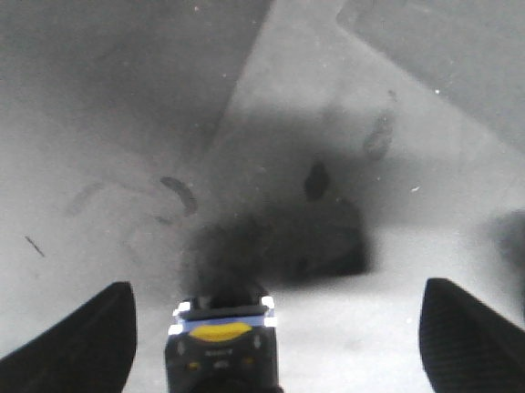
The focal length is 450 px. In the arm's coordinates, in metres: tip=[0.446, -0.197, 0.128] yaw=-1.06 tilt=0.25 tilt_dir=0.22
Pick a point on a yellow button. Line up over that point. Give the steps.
Yellow button: at (210, 332)
Going straight down, the gripper lands at: (278, 314)
Offset right in the image ≈ -0.017 m
Offset up in the image ≈ -0.001 m
Image right, in the arm's axes = (cos(yaw), sin(yaw)) = (cos(-1.06), sin(-1.06)) = (0.489, -0.872)
Image up, in the arm's axes = (-sin(yaw), cos(yaw)) = (0.872, 0.489)
Move = offset right × image right + offset up × image up = -0.017 × (0.489, -0.872) + (-0.001) × (0.872, 0.489) = (-0.009, 0.014) m
Target = tip + move = (0.446, -0.197) + (-0.009, 0.014) = (0.437, -0.183) m
Distance to move = √((-0.009)² + 0.014²) = 0.017 m
Lined up already (within 0.02 m)? 0.017 < 0.02, so yes
